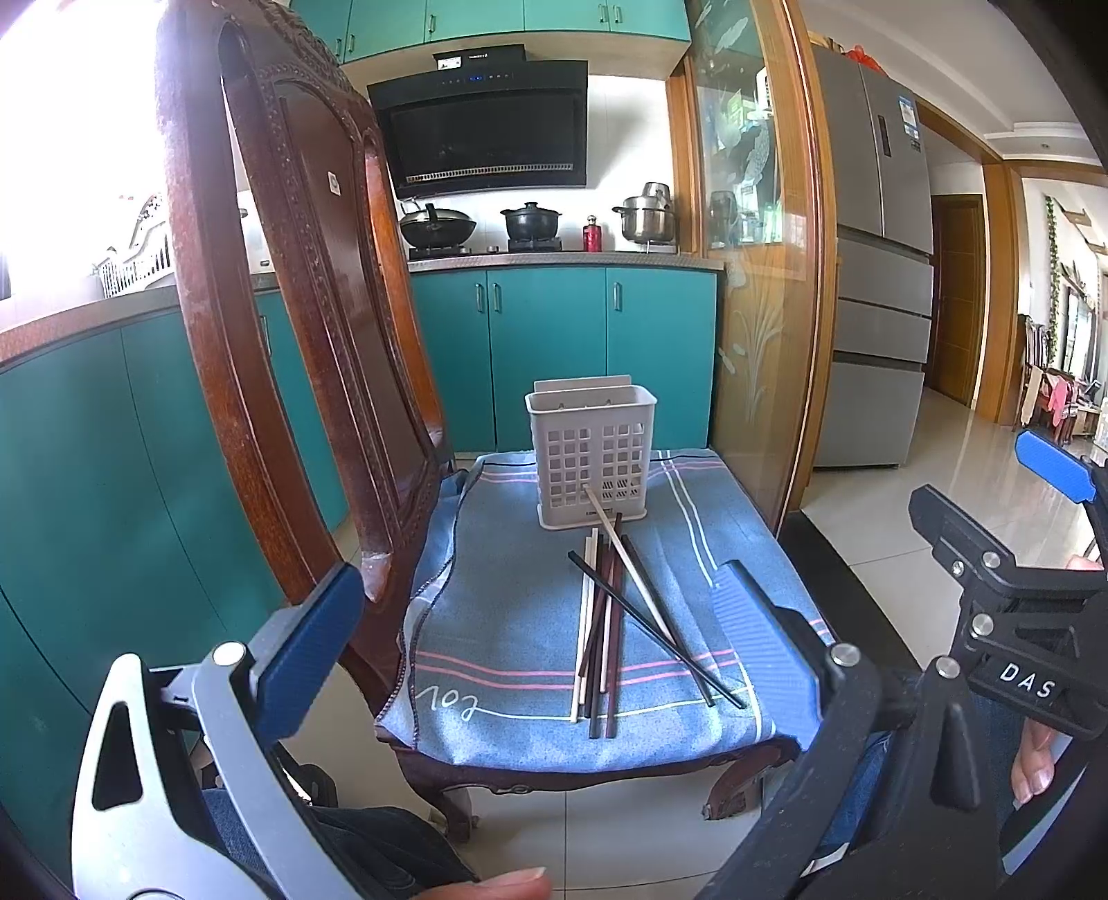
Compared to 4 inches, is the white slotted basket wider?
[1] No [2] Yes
2
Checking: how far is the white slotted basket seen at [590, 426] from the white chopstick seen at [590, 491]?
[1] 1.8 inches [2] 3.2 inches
2
